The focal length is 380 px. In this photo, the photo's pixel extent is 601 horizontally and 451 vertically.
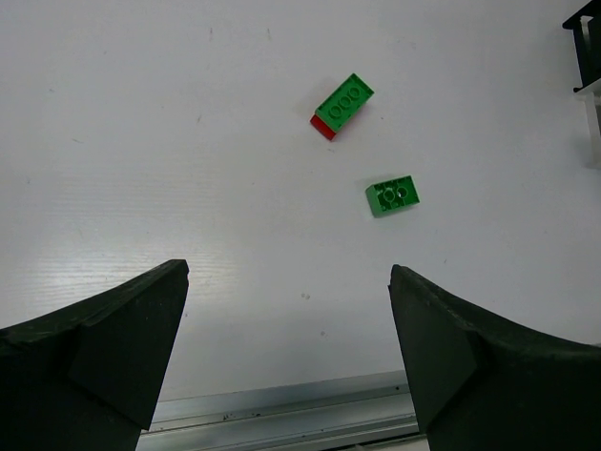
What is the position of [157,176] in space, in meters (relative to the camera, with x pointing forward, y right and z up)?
(0.364, -0.139, 0.047)

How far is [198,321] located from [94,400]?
27.1cm

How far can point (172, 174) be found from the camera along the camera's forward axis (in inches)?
14.49

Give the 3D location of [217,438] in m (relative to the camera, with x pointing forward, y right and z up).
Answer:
(0.335, -0.075, -0.193)

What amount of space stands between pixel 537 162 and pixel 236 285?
40.4cm

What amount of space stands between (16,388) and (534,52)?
0.635m

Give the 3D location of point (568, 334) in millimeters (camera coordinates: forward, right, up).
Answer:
(433, 314, -128)

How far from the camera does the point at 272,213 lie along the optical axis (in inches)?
15.07

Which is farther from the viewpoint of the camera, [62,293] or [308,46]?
[308,46]

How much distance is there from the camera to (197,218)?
36.5cm

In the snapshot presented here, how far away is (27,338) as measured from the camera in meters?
0.072

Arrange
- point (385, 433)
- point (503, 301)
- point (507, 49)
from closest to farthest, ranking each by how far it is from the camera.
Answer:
point (385, 433) < point (503, 301) < point (507, 49)

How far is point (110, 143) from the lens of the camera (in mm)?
360

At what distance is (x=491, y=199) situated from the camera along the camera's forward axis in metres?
0.445

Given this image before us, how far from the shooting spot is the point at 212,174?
0.376 metres

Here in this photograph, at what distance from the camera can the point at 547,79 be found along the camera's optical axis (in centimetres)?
50.3

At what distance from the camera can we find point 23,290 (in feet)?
1.054

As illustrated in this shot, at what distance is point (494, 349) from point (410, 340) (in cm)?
5.3

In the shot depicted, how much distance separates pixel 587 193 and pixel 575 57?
199 mm

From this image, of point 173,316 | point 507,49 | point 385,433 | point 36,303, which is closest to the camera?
point 173,316

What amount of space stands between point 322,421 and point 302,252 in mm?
166

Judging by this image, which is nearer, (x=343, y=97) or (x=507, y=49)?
(x=343, y=97)

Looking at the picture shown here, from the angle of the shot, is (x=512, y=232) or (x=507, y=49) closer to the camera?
(x=512, y=232)
